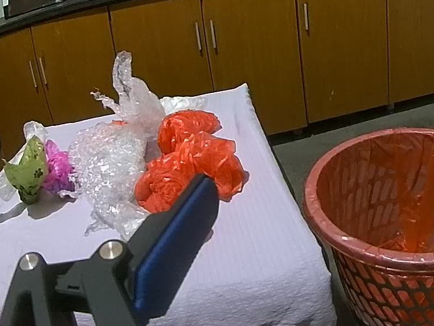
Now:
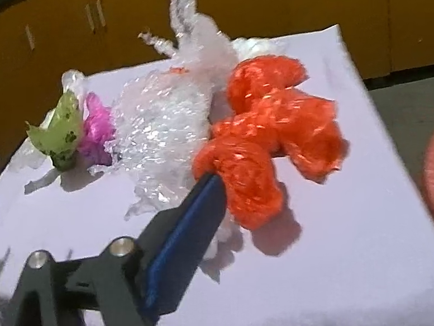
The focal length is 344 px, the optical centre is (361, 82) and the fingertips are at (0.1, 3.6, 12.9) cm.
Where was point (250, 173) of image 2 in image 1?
[175, 190]
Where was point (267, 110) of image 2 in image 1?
[187, 150]
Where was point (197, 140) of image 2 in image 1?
[136, 172]
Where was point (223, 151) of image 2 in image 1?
[156, 177]
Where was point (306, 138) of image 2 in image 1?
[214, 168]
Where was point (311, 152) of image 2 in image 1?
[219, 179]
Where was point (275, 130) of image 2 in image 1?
[193, 165]
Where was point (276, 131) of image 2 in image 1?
[194, 165]
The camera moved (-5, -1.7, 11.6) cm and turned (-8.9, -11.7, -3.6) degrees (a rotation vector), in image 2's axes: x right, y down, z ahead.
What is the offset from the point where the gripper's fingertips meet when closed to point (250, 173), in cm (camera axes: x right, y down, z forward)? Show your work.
In image 1: (175, 190)
Lens distortion: too large to triangulate
Depth ≈ 23.9 cm
Right of the camera ≈ -8.2 cm
Down from the camera ≈ 6.7 cm
From the fingertips = (right, down, depth) - fingertips = (-8.2, 6.7, 23.9) - (0.1, 3.6, 12.9) = (-8.3, 3.1, 11.0) cm
If I closed now, would that point be between the fingertips? no
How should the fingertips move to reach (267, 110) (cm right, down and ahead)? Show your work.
In image 1: (187, 150)
Lens distortion: too large to triangulate
Depth ≈ 32.9 cm
Right of the camera ≈ -9.2 cm
Down from the camera ≈ 2.8 cm
From the fingertips = (right, down, depth) - fingertips = (-9.2, 2.8, 32.9) - (0.1, 3.6, 12.9) = (-9.3, -0.8, 20.0) cm
If I closed now, would that point be between the fingertips? no
